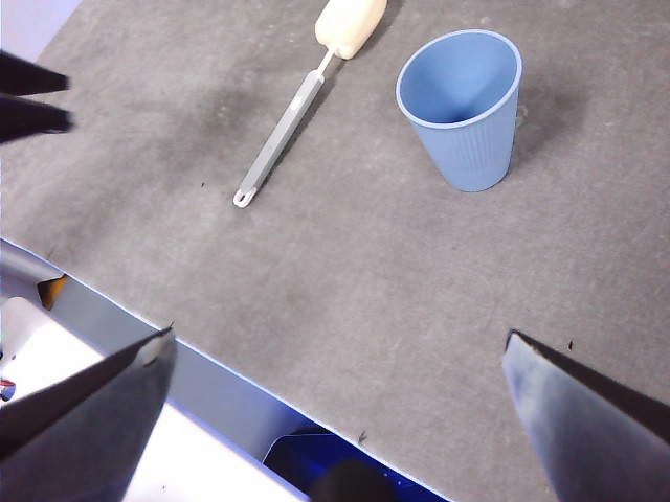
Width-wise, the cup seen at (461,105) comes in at 3.2 inches.
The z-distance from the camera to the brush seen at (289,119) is 19.4 inches.
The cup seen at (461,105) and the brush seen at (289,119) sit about 7.4 inches from each other.
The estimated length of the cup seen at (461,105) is 4.5 inches.
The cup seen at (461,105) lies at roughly 15.1 inches from the camera.
